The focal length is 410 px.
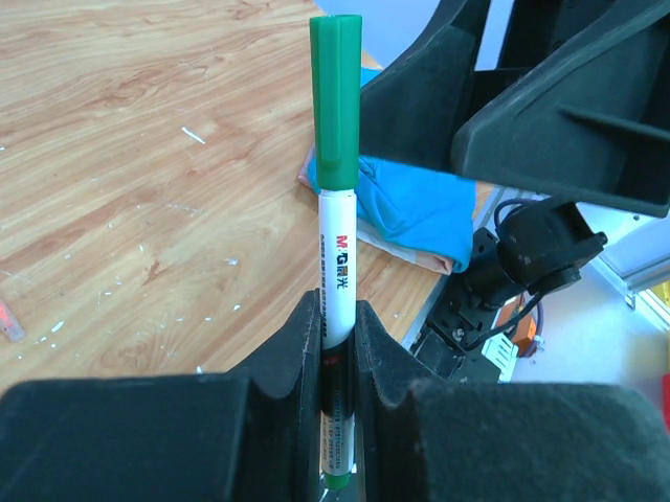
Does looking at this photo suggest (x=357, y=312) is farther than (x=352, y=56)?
Yes

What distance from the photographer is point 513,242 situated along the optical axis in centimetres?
40.6

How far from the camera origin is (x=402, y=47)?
26.65 inches

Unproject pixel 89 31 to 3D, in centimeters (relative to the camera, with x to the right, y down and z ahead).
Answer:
(-25.6, -22.7, 41.0)

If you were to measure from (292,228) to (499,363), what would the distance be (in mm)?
276

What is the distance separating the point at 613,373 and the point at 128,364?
1.955 ft

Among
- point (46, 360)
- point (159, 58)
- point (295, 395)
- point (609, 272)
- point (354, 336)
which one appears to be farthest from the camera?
point (609, 272)

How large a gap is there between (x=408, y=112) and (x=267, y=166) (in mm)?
288

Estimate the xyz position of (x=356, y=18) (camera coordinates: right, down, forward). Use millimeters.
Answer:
(3, -52, 89)

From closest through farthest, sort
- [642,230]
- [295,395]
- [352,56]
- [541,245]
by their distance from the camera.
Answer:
[295,395] → [352,56] → [541,245] → [642,230]

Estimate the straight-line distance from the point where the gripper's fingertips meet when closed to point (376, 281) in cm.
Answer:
28.5

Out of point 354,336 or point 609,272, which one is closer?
point 354,336

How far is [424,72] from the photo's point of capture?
0.170 m

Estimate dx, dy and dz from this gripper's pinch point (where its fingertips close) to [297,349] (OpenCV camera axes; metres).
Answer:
(-0.009, 0.003, -0.055)

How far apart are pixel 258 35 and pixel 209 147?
0.748 feet

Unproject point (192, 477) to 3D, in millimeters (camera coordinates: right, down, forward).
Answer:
(-12, 18, 32)

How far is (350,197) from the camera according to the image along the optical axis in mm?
103

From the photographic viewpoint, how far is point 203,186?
1.267ft

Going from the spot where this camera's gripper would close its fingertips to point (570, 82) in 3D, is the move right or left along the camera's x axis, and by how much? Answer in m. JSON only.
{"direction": "right", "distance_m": 0.060}

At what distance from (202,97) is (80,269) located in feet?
0.766

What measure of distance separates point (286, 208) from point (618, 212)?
326 mm

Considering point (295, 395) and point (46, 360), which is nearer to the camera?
point (295, 395)

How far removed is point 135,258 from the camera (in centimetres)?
32.2

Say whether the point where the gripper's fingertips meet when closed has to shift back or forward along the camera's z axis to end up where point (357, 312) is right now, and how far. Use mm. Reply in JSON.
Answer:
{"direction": "back", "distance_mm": 25}

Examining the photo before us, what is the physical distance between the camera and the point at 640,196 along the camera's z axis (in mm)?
126

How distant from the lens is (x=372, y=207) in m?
0.421

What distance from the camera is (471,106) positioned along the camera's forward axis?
0.190 meters
